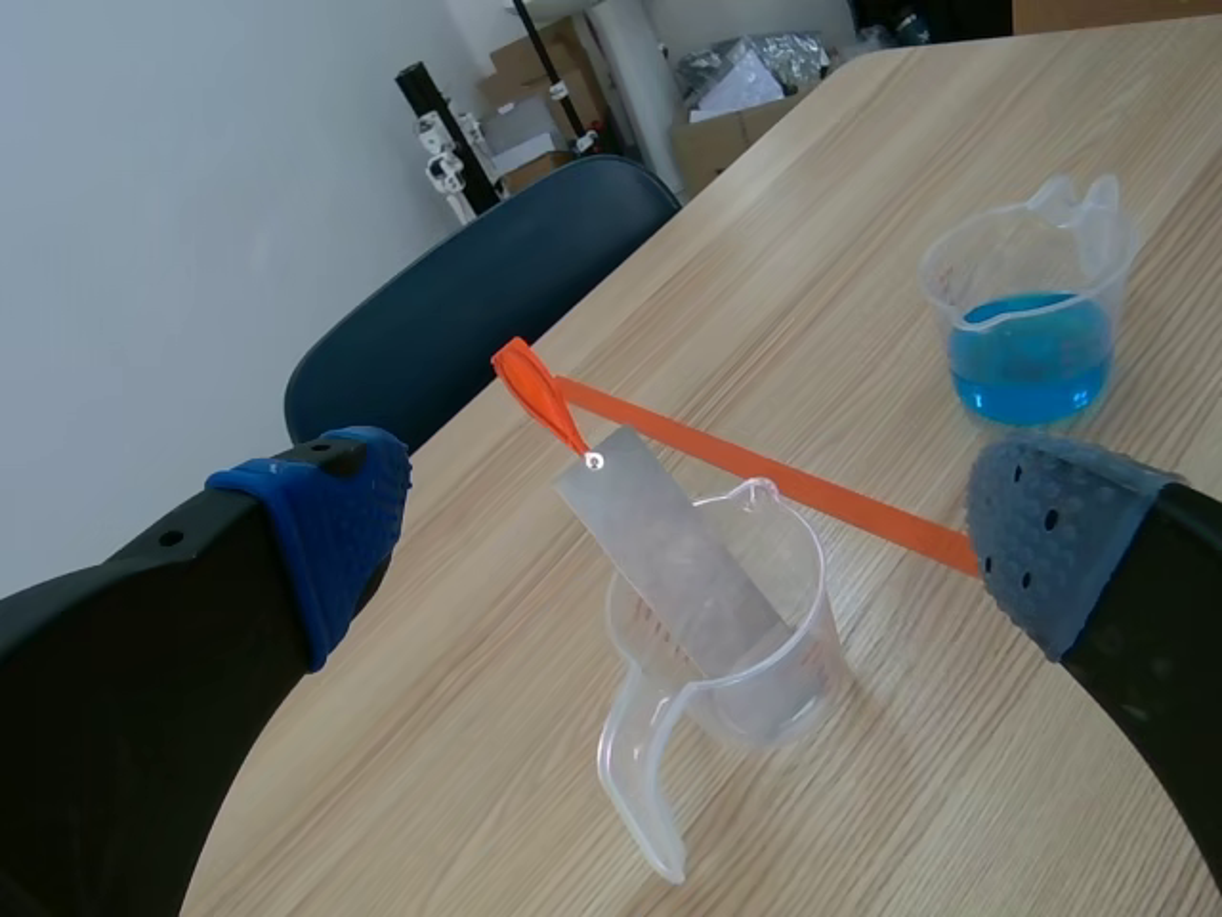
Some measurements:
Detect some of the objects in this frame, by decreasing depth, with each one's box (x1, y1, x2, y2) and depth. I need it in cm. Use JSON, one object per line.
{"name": "cardboard box", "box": [491, 19, 588, 84], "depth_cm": 241.1}
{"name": "cardboard box", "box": [479, 69, 609, 141], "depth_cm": 237.6}
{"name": "cardboard box", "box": [504, 153, 575, 195], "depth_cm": 220.2}
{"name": "silver plastic bag", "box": [676, 32, 831, 107], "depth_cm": 216.6}
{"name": "cardboard box", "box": [670, 94, 806, 197], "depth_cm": 215.5}
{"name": "dark blue chair", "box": [284, 157, 680, 449], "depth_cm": 69.6}
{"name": "cup with blue liquid", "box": [920, 176, 1140, 426], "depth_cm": 41.6}
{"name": "orange ribbon", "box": [495, 340, 980, 577], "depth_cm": 31.5}
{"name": "clear plastic measuring cup", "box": [598, 480, 846, 885], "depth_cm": 28.1}

